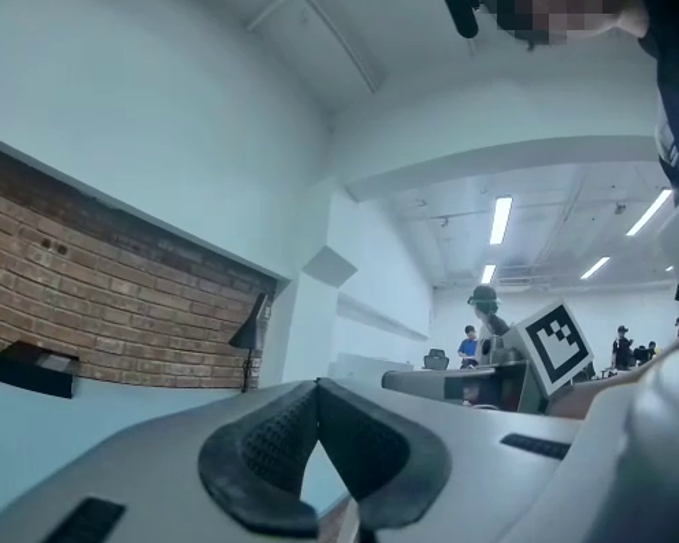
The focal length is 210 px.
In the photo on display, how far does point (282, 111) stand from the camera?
3.970 ft

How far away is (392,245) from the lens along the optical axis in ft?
9.368

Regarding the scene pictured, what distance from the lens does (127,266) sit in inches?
22.45

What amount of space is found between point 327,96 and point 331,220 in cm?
136.0

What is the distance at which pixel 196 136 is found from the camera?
712 millimetres

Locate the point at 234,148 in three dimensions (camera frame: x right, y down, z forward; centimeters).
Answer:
(-52.1, -64.4, 89.4)

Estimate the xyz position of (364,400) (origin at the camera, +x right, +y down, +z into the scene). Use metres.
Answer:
(0.012, 0.058, 0.084)

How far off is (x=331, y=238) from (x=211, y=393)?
1.033 m

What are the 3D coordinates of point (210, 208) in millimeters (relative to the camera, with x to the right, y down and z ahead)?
(-560, -284, 783)

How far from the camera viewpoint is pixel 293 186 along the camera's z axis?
126.6 centimetres

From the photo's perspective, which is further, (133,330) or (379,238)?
(379,238)

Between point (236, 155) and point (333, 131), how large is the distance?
1.134 m

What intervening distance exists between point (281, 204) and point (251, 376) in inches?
40.44

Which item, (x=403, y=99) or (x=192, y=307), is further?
(x=403, y=99)

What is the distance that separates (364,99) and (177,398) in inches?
98.00

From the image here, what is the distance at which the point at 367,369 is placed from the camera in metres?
1.442

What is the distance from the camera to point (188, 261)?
2.618 ft

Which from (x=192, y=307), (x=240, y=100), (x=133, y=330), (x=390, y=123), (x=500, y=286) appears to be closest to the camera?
(x=133, y=330)

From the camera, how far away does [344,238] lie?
1.315 meters

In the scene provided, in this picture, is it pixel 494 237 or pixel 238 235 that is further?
pixel 494 237

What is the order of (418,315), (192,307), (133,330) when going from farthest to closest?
(418,315) > (192,307) > (133,330)

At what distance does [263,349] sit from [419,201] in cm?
271.2

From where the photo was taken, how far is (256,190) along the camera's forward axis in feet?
3.318
